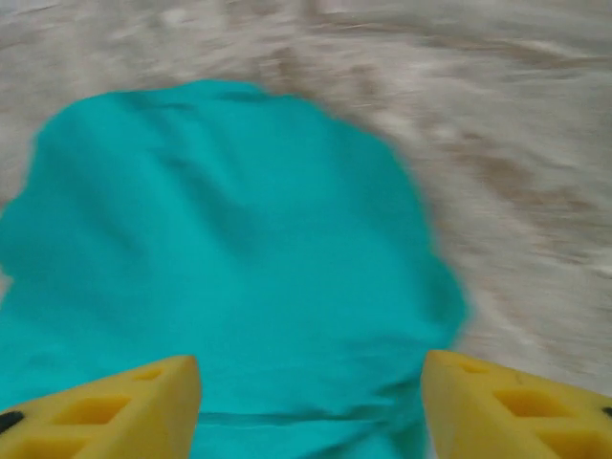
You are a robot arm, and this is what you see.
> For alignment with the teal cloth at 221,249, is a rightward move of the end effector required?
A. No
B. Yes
A
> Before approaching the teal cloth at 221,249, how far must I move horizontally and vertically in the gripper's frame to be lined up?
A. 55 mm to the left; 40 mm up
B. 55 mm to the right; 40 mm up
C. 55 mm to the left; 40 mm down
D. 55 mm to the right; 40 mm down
C
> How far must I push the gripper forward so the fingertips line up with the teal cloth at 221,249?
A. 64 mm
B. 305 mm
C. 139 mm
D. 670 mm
C
